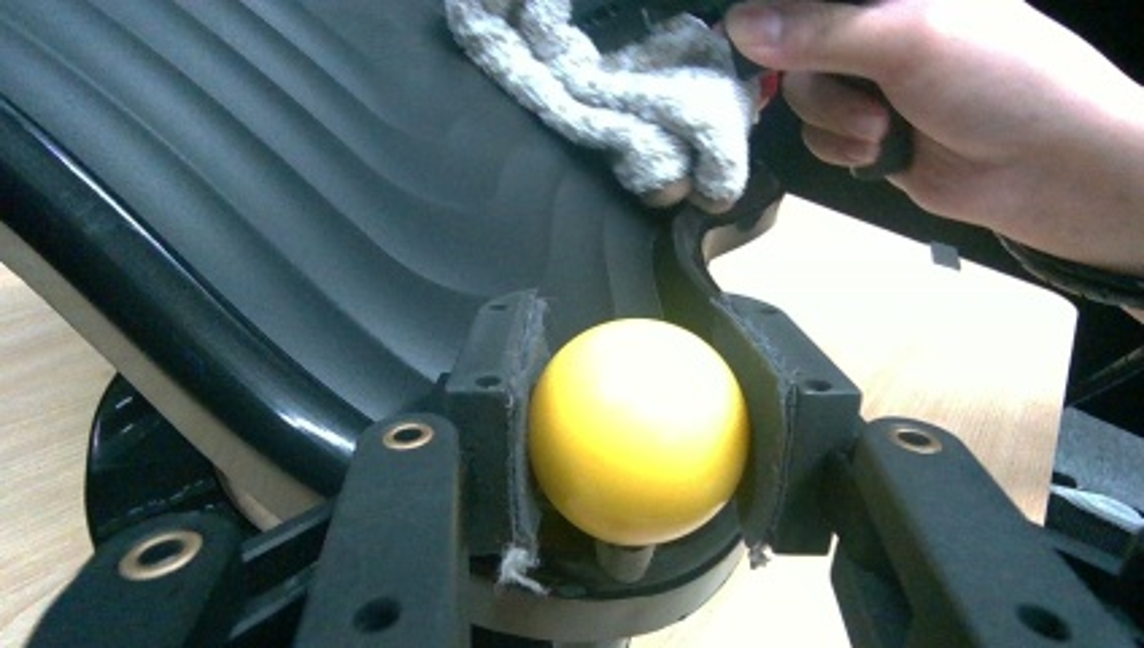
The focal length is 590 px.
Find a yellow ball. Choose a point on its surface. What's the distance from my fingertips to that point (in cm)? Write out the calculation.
Where the fingertips would meet: pixel (625, 358), depth ≈ 11.2 cm
Yellow ball: pixel (640, 430), depth ≈ 8.0 cm
Forward = object depth - fingertip depth = 8.0 - 11.2 = -3.2 cm
Right of the fingertips ≈ -0.1 cm
Down from the fingertips ≈ 0.8 cm
Straight-line distance = √(forward² + right² + down²) = √((-3.2)² + (-0.1)² + 0.8²) = 3.3 cm
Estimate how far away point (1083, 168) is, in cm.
18.6
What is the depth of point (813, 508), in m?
0.079
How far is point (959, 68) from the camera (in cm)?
17.7
